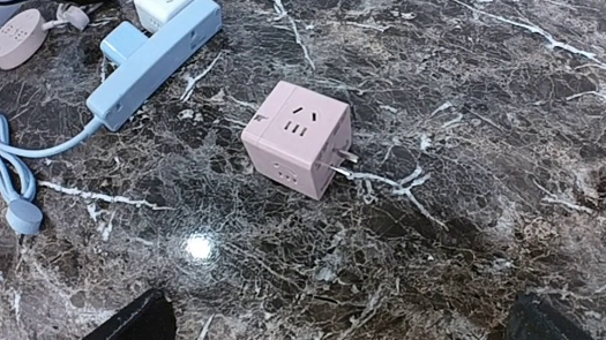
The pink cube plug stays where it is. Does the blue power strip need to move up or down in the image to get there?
Down
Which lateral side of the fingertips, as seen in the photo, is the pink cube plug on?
Left
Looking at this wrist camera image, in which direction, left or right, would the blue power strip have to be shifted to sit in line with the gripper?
Right
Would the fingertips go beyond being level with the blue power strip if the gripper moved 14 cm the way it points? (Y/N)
N
